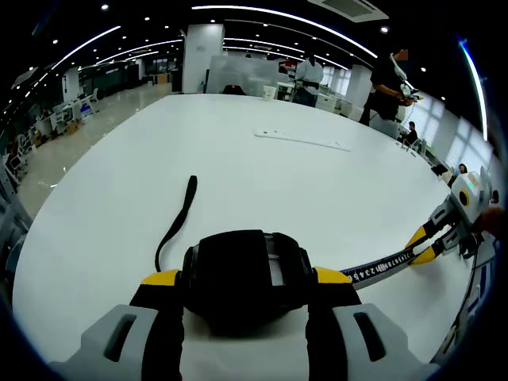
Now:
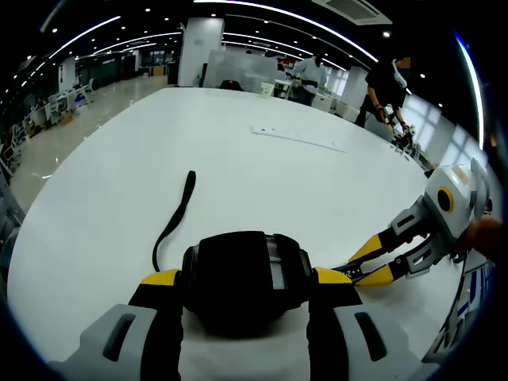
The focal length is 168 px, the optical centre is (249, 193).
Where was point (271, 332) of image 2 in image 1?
[273, 333]
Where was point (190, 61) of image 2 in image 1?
[193, 68]
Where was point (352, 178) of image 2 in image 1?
[357, 177]
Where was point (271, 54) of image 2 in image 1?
[272, 57]
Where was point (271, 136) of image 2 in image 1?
[274, 138]
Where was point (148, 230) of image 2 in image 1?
[151, 233]
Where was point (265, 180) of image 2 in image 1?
[268, 182]
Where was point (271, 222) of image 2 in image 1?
[274, 222]
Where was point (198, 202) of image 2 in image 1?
[201, 205]
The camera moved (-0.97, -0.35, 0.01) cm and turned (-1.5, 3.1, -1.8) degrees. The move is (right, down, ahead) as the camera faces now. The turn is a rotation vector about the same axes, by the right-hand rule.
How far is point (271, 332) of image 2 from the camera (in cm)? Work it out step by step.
Same point in image 1: (273, 333)
Lens distortion: too large to triangulate
Estimated depth ≈ 11.4 cm
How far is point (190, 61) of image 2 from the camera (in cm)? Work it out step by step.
Same point in image 1: (193, 68)
Lens distortion: too large to triangulate
Estimated depth ≈ 343.2 cm
